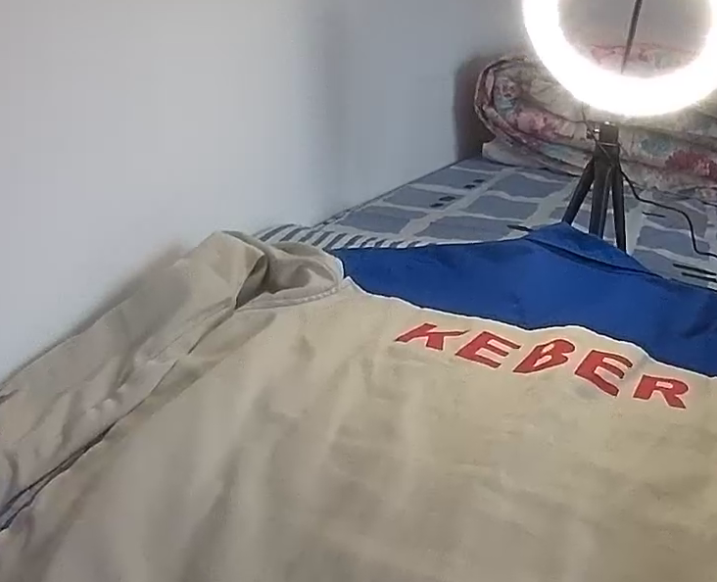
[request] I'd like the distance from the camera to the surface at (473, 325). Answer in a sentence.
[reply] The depth of the surface at (473, 325) is 59.0 centimetres.
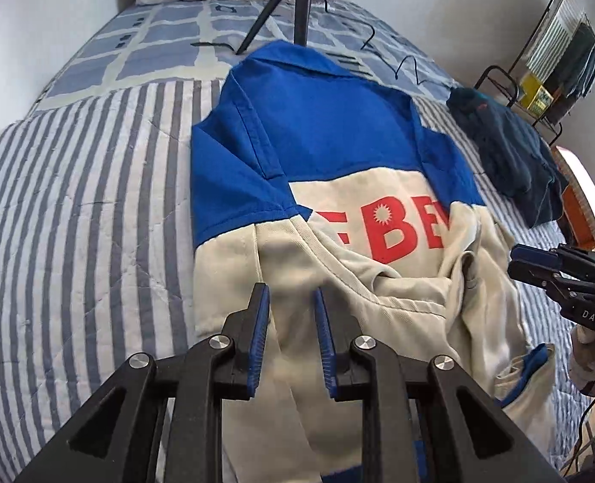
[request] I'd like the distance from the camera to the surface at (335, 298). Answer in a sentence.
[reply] The depth of the surface at (335, 298) is 10.0 centimetres.
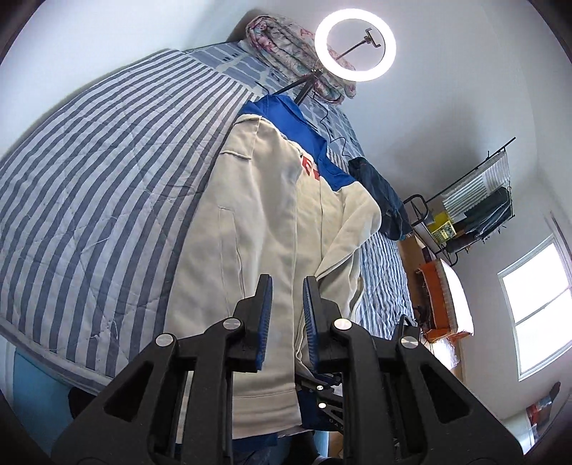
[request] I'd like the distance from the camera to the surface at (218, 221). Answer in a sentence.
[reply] The depth of the surface at (218, 221) is 26.6 centimetres.
